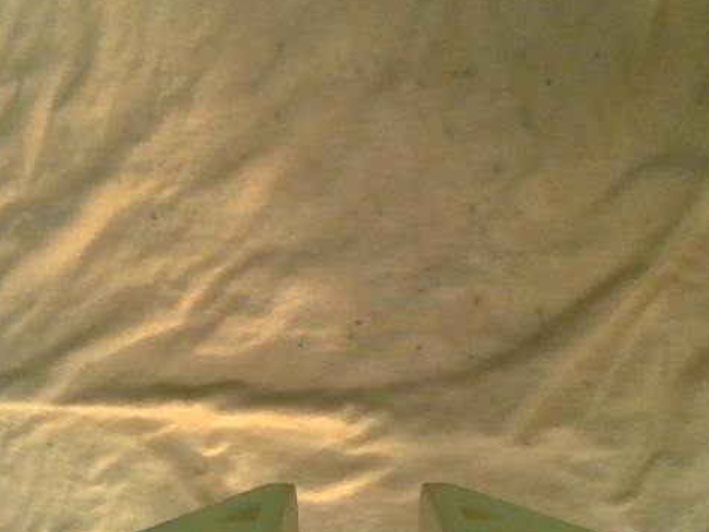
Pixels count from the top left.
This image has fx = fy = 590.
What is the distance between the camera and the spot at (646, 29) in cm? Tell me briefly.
Seen from the camera, the spot at (646, 29) lies at a depth of 15.7 cm.

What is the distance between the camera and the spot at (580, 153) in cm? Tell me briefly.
Seen from the camera, the spot at (580, 153) lies at a depth of 17.0 cm.

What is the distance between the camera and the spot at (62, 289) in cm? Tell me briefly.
Seen from the camera, the spot at (62, 289) lies at a depth of 28.2 cm.

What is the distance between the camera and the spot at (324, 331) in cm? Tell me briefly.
Seen from the camera, the spot at (324, 331) lies at a depth of 21.9 cm.

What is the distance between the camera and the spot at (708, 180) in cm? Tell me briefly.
Seen from the camera, the spot at (708, 180) lies at a depth of 15.6 cm.

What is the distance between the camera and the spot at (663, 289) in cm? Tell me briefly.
Seen from the camera, the spot at (663, 289) lies at a depth of 16.5 cm.

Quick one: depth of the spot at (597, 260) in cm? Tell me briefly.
In camera coordinates, the spot at (597, 260) has a depth of 17.2 cm.

